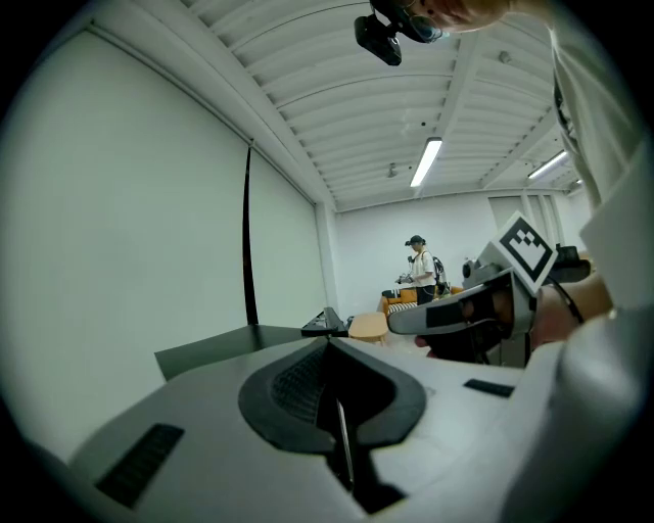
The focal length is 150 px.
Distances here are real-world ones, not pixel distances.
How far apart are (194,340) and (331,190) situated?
131.95 inches

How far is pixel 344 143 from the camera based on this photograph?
186.7 cm

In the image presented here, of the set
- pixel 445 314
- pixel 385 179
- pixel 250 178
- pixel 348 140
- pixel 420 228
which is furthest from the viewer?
pixel 420 228

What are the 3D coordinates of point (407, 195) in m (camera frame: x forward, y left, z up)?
(3.427, -1.969, 1.670)

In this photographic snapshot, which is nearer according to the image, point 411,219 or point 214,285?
point 214,285

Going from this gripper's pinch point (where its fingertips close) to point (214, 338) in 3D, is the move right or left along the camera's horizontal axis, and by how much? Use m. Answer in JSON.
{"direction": "left", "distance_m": 0.409}

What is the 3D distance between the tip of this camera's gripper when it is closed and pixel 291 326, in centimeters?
169.0

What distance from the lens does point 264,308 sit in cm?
124.4

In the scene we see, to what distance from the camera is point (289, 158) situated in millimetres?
1673

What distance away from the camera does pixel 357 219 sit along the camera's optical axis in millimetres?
3810

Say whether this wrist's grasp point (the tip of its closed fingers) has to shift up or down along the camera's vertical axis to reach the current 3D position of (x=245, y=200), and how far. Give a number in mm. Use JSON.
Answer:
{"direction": "up", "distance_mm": 589}

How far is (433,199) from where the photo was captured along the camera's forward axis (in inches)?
133.60

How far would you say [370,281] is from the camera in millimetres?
3699

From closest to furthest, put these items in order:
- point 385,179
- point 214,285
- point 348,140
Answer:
point 214,285 → point 348,140 → point 385,179

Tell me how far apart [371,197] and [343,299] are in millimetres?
2581

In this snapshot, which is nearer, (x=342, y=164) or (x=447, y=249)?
(x=342, y=164)

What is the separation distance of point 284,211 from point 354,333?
1773 mm

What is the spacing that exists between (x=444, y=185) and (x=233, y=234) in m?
4.598

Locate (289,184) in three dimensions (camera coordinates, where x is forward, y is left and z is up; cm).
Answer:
(207.5, 56.1, 114.1)

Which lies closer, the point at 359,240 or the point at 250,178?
the point at 250,178

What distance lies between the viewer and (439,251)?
3345 mm

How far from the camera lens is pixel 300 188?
92.81 inches

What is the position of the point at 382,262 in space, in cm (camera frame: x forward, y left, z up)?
(364.5, -133.1, 0.9)

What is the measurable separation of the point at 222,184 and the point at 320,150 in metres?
1.611

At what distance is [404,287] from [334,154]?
3241mm

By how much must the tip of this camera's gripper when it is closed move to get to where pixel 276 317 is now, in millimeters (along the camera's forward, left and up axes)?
(1279, 503, -472)

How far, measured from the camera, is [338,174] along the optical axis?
8.631ft
